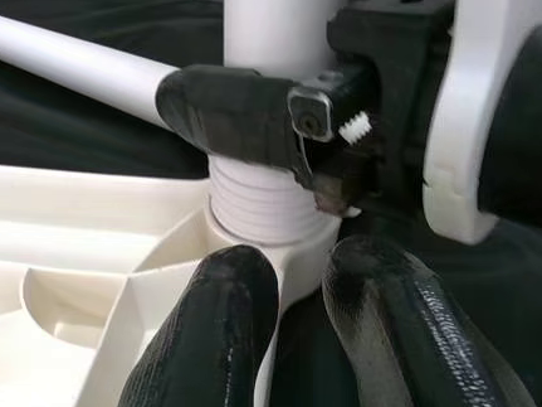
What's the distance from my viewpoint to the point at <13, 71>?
33.5 cm

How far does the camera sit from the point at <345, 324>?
9.0 cm

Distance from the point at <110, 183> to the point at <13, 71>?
17.9 cm

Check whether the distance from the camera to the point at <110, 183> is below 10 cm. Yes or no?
No

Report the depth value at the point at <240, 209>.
18.4 cm

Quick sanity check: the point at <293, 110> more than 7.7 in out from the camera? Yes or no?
No

